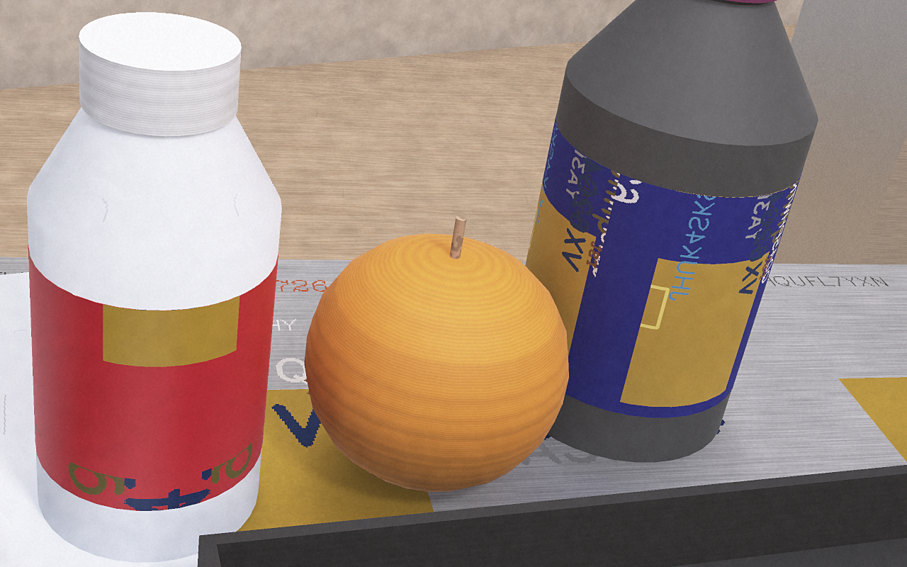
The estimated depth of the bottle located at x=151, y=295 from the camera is 23.3 cm.
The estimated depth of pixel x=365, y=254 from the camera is 29.4 cm.
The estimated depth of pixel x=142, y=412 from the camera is 24.7 cm.
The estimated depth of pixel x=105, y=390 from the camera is 24.4 cm.
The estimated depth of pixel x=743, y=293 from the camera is 30.5 cm.
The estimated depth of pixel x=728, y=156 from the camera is 27.9 cm.
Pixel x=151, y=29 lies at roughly 23.7 cm from the camera.
